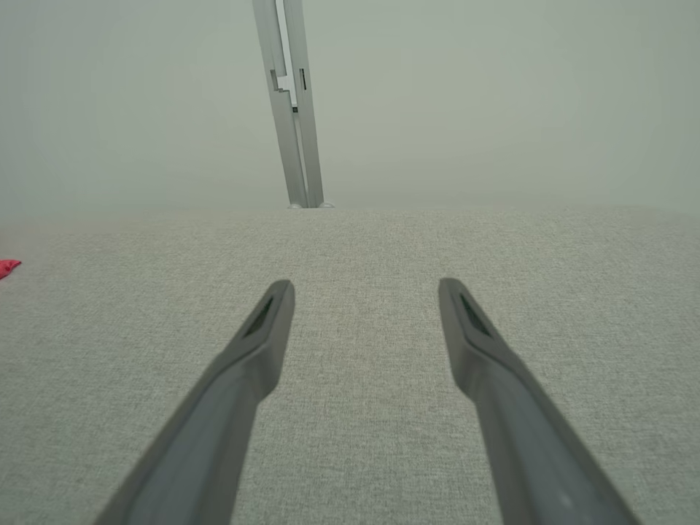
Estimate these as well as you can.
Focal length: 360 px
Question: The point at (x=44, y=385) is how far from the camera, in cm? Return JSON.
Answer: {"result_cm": 24.6}

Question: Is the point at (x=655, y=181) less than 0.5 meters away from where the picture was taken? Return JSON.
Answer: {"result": false}

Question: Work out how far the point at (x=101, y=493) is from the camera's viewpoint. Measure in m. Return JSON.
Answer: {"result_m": 0.189}

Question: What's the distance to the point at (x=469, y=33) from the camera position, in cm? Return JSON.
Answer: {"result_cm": 59.4}

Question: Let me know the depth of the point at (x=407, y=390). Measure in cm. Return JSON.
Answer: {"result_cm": 22.6}

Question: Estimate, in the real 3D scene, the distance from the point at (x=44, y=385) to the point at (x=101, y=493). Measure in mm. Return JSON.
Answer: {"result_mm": 105}

